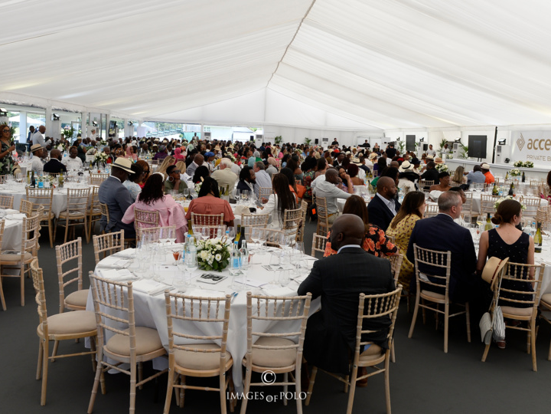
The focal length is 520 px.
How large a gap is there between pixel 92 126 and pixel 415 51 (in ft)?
61.5

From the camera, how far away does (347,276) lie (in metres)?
3.35

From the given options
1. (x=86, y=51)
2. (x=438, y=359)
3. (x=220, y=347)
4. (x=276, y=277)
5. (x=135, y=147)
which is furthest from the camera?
(x=135, y=147)

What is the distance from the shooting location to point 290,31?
13882 millimetres

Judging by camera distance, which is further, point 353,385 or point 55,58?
point 55,58

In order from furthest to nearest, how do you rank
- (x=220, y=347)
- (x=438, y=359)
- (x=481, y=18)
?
(x=481, y=18) > (x=438, y=359) > (x=220, y=347)

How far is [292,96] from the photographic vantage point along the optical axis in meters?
35.1

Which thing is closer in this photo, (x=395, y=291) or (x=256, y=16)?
(x=395, y=291)

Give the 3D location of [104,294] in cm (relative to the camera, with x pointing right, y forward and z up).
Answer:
(-114, 345, -58)

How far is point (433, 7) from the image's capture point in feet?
26.9

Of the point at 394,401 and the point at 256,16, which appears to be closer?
the point at 394,401

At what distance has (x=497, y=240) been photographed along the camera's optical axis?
4.77 metres

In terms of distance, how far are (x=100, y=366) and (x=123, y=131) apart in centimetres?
3588

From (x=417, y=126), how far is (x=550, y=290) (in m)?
25.8

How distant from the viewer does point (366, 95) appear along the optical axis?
21.7 metres

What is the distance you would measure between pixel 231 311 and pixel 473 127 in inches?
897

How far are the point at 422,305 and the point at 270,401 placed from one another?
1.91 metres

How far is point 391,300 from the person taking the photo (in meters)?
3.51

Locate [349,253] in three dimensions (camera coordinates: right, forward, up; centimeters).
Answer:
(48, 339, -30)

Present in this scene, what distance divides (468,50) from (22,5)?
8.19 m

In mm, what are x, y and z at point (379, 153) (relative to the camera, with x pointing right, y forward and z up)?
(4452, 22405, 2285)

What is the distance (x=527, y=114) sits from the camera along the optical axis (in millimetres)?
16907

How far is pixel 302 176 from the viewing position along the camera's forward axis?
1167 centimetres
